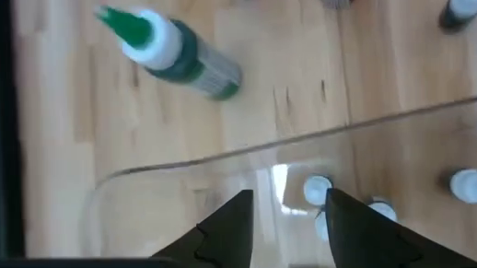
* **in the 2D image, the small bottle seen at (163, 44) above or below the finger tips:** above
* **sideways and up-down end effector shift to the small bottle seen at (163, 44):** 6.1 cm left, then 5.5 cm up
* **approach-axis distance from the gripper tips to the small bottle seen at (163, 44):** 6.1 cm
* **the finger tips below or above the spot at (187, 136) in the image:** below
